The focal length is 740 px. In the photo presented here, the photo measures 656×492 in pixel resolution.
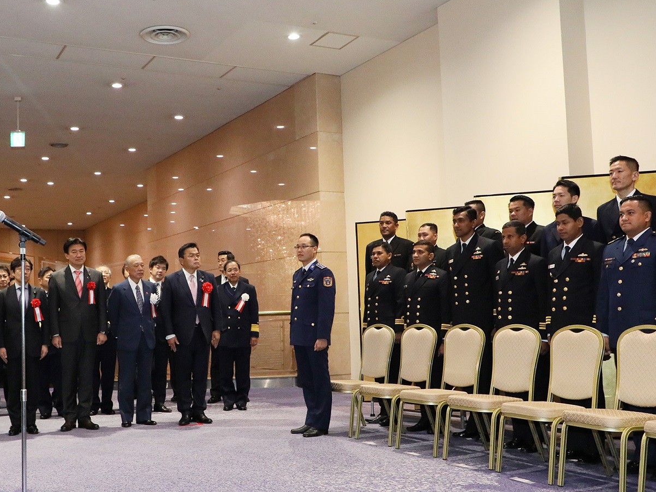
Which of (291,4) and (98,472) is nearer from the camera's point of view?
(98,472)

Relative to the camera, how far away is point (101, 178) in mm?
17153

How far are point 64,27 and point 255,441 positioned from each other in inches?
223

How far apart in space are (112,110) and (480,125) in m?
6.51

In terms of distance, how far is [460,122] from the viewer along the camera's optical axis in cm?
845

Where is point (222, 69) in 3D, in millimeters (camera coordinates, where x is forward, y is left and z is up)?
(10499, 1488, 2468)

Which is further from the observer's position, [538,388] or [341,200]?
[341,200]

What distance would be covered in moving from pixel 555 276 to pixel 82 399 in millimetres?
4216

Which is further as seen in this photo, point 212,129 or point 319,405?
point 212,129

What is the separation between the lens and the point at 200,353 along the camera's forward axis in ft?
24.5

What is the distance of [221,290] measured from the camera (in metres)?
8.21

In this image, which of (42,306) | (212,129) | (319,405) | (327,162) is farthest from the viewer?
(212,129)

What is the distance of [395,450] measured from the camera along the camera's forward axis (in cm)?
536

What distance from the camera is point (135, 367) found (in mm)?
7042

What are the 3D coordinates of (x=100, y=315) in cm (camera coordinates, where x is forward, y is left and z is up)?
(665, 208, -63)

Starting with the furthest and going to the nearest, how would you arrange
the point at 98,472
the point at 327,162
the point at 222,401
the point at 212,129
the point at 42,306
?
the point at 212,129
the point at 327,162
the point at 222,401
the point at 42,306
the point at 98,472

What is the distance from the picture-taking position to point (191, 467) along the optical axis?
15.6ft

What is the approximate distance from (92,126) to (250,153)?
2916 millimetres

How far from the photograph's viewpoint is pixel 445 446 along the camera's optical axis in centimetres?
494

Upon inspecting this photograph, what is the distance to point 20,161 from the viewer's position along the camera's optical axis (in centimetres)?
1504

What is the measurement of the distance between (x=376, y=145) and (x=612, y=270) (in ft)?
19.2

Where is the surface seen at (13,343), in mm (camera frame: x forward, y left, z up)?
(6365, 2782, -859)

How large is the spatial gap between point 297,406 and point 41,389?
2785mm
